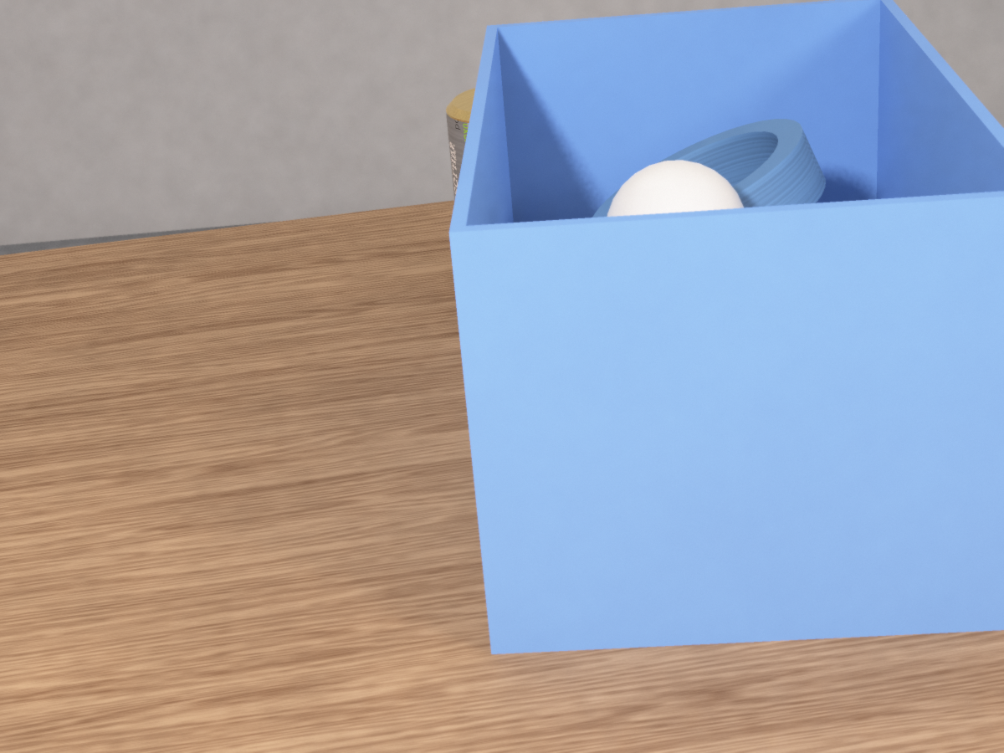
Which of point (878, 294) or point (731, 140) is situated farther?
point (731, 140)

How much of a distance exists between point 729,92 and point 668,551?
0.312 metres

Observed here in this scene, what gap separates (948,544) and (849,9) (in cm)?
32.1

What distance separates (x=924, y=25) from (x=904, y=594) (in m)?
2.624

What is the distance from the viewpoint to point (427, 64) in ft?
9.926

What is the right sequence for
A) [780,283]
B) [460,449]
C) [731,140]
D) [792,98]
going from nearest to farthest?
[780,283] → [731,140] → [460,449] → [792,98]

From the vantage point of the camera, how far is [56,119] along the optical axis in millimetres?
3050

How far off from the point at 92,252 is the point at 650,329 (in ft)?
1.981

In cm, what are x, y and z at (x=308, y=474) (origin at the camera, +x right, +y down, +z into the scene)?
(-9.1, 4.6, 75.0)

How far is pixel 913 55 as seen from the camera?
717 mm

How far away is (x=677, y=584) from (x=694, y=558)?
1.3 cm

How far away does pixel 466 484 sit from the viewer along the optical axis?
729 millimetres

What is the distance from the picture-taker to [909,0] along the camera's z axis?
300.1 centimetres

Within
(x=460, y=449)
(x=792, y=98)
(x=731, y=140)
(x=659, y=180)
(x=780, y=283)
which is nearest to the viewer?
(x=780, y=283)

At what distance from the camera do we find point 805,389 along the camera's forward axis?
55.5cm

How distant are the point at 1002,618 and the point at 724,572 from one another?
0.344 ft

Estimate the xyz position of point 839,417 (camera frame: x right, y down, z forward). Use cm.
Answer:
(11.8, 1.4, 56.0)

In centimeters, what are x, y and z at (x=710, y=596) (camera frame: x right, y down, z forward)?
(7.7, 8.1, 59.3)

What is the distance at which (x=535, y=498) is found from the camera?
0.578 metres

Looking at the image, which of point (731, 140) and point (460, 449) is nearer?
point (731, 140)

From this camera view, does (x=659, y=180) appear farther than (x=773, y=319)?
Yes

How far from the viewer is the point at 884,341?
54.7 centimetres

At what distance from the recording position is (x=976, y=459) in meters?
0.565
